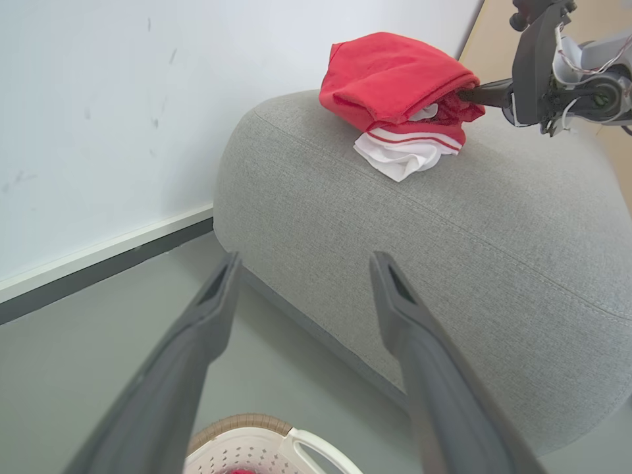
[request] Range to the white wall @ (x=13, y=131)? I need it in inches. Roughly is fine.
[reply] 13 in.
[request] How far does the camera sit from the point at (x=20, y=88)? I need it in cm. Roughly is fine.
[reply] 31 cm.
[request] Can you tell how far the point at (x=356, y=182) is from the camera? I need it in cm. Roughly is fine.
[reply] 36 cm.
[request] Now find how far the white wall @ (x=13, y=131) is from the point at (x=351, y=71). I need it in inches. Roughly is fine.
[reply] 15 in.
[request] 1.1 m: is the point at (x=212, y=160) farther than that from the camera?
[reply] Nope.
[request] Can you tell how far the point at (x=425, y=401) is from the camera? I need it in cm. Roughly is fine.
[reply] 7 cm.
